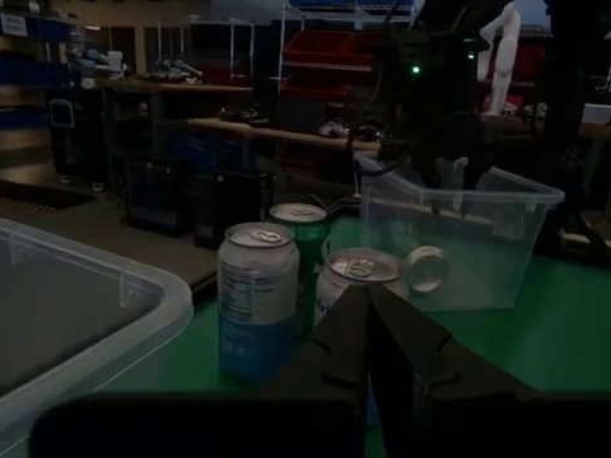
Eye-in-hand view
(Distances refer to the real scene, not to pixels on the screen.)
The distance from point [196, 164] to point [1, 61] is 2.691 metres.
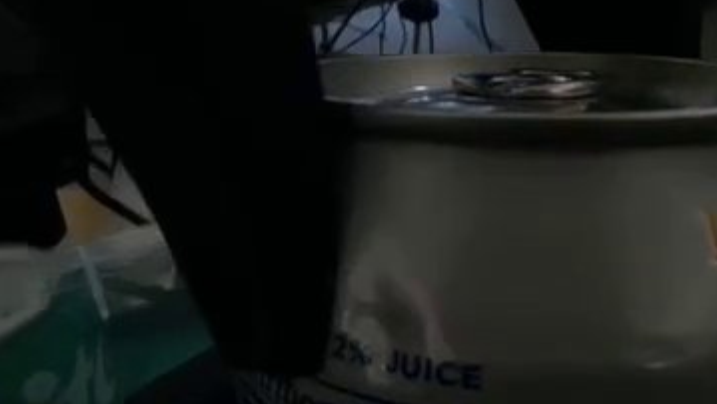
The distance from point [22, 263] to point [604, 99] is 0.212 metres.
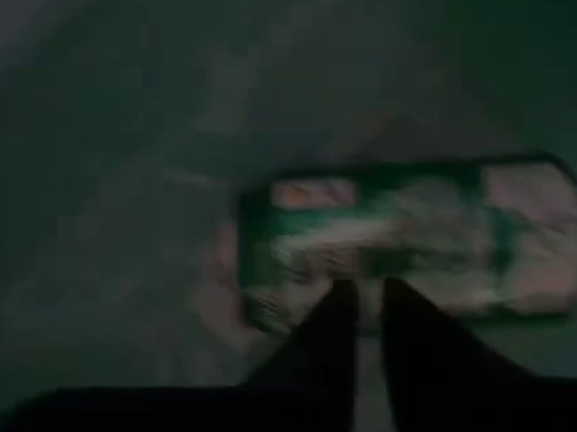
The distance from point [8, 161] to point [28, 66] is 0.043 metres.
